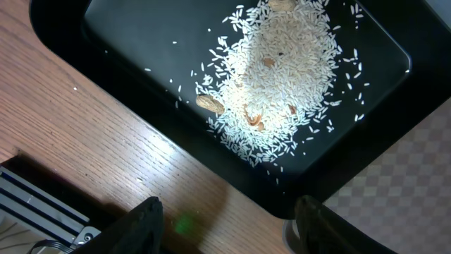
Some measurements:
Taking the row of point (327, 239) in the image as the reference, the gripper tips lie above it.
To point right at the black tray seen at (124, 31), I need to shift 8.9 cm to the left and 6.0 cm up.
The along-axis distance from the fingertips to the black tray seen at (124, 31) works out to 14.3 cm.
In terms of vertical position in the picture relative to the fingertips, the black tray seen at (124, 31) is further up.
